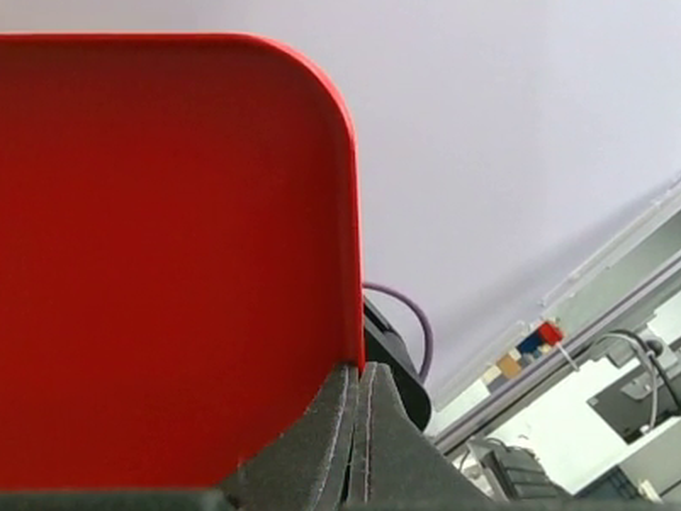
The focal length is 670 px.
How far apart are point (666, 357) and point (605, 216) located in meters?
0.213

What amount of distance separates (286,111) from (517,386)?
804 mm

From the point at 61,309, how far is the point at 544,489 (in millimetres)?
899

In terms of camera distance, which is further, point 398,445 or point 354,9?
point 354,9

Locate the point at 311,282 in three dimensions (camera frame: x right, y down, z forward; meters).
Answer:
(-0.006, 0.006, 0.141)

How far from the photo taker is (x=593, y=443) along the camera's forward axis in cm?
293.3

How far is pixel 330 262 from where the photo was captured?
0.140 meters

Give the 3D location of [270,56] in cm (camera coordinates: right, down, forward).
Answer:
(-1.3, -3.8, 12.9)

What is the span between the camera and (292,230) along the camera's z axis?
13.8 centimetres

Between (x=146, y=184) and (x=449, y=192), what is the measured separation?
73.7 cm

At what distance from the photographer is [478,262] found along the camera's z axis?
2.955ft

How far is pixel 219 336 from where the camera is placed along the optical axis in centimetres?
14.5

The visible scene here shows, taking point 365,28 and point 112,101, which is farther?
point 365,28

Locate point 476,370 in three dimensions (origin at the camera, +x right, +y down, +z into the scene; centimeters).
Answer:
(20.5, 17.4, 98.1)

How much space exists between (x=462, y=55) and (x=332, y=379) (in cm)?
71.4

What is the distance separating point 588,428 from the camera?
296.7 cm

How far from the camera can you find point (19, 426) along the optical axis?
0.155 metres

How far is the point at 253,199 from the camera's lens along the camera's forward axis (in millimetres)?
137

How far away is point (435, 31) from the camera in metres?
0.763

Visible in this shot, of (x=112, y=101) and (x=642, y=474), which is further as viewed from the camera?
(x=642, y=474)

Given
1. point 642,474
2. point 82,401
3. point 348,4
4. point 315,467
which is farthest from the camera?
point 642,474

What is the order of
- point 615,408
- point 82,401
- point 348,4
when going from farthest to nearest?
point 615,408
point 348,4
point 82,401

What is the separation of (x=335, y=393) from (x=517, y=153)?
30.47 inches
